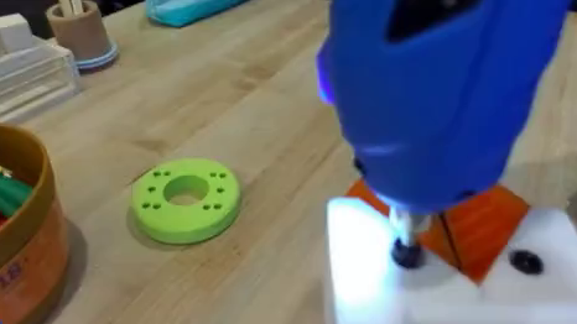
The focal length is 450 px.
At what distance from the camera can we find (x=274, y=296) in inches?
12.99

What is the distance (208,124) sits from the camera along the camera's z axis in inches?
19.29

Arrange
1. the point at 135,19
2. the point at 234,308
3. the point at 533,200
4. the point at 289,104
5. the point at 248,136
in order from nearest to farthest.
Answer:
1. the point at 234,308
2. the point at 533,200
3. the point at 248,136
4. the point at 289,104
5. the point at 135,19

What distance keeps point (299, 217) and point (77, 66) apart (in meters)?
0.355

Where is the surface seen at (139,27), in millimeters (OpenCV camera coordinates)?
(-222, -200, 674)

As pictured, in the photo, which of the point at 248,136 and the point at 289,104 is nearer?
the point at 248,136

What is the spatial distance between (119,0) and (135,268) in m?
2.713

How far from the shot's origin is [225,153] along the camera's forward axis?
0.453 meters

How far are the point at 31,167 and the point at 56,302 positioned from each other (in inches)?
3.73

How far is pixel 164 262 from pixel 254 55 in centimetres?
35.3

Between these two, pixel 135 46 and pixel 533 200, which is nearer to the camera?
pixel 533 200

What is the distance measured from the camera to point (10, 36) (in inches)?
19.08

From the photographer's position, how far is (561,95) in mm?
559

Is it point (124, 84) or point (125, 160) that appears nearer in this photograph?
point (125, 160)

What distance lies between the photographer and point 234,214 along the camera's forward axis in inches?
14.97

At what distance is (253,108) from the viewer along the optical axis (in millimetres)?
518

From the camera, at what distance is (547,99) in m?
0.552

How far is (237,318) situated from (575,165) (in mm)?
373

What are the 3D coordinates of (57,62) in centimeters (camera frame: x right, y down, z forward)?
(-25.4, -11.0, 50.4)

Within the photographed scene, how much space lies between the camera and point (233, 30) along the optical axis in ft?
2.220

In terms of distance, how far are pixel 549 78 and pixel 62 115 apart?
2.000 ft

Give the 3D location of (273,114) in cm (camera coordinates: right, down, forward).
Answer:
(-1.7, -5.4, 50.8)

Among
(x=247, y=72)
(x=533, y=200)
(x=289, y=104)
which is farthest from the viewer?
(x=247, y=72)
